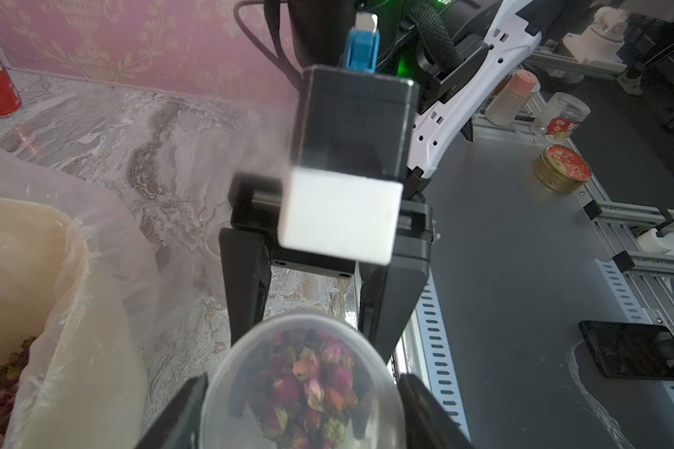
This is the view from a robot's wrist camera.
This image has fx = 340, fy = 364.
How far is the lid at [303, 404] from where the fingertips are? around 0.6 centimetres
